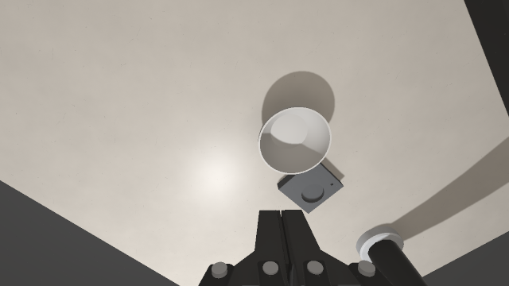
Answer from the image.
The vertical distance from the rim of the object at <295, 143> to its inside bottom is 4.1 centimeters.
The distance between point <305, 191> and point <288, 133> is 11.4 centimeters.
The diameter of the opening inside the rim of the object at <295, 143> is 9.9 centimeters.
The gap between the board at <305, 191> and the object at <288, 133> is 1.5 centimeters.
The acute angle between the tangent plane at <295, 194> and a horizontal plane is 0 deg.
